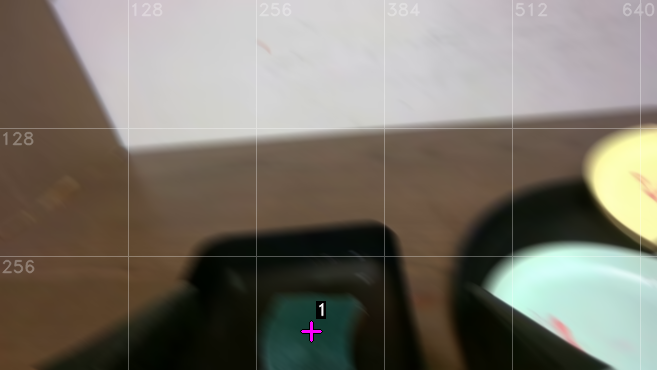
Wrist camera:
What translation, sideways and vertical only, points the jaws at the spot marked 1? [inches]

0.5 in left, then 5.0 in down

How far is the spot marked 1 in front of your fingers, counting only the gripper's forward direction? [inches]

Around 3.9 in

